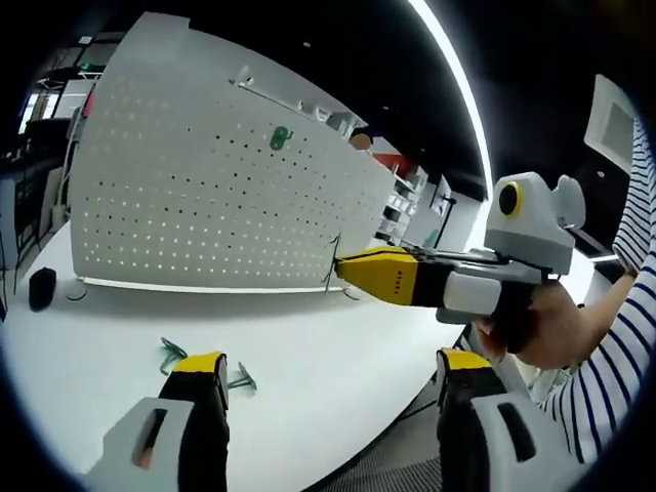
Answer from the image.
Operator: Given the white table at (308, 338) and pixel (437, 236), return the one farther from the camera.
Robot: Pixel (437, 236)
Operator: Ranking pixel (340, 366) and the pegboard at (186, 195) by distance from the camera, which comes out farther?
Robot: Pixel (340, 366)
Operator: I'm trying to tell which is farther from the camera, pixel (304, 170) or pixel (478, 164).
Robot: Pixel (478, 164)
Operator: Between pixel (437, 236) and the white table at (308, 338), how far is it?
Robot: 2080 millimetres
